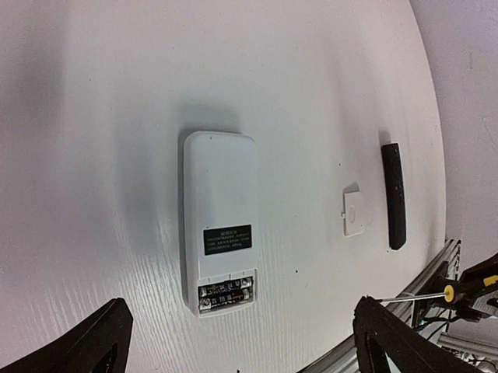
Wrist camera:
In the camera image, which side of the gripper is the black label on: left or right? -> left
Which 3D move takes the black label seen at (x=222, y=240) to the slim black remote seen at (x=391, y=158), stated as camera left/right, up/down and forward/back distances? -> right by 8.5 inches, then up by 2.8 inches, then forward by 5.5 inches
